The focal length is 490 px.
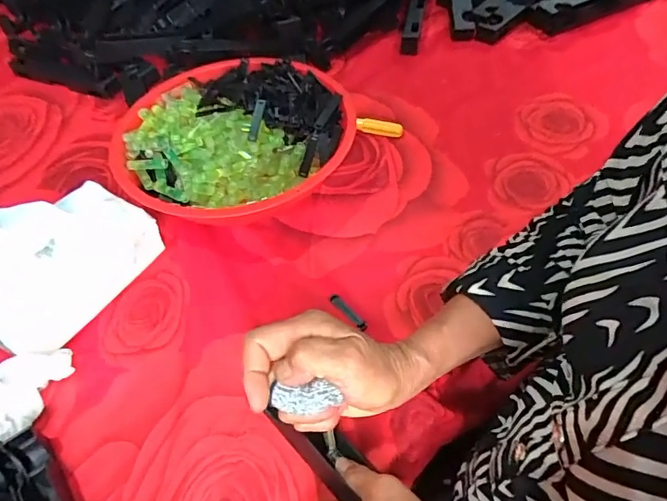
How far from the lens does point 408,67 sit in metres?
0.70

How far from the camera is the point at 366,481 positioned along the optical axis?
313 millimetres

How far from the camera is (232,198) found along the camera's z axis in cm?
49.9

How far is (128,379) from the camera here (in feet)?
1.36

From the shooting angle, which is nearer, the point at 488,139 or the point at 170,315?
the point at 170,315

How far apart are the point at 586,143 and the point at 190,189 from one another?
1.494 feet

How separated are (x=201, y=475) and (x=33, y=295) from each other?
0.690 feet

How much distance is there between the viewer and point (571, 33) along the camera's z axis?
0.71 m

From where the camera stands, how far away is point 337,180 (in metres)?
0.54

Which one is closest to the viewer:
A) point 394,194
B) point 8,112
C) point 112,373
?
point 112,373

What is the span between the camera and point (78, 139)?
646 millimetres

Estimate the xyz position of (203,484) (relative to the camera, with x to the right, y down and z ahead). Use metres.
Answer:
(-0.097, 0.174, 0.357)

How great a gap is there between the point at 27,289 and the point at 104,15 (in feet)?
1.70

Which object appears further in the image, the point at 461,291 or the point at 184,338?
the point at 184,338

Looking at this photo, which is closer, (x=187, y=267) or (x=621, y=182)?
(x=621, y=182)

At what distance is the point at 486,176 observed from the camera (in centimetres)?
56.0

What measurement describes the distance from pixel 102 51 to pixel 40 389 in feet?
1.62

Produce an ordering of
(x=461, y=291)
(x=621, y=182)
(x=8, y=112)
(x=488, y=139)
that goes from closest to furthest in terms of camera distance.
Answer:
(x=621, y=182) < (x=461, y=291) < (x=488, y=139) < (x=8, y=112)

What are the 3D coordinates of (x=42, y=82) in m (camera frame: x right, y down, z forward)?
(-0.435, -0.252, 0.716)

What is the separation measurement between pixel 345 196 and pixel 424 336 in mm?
229

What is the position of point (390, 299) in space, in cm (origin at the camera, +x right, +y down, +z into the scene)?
(5.3, 4.5, 45.2)

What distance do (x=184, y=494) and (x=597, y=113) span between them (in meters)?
0.61

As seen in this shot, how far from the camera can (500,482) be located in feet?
1.11
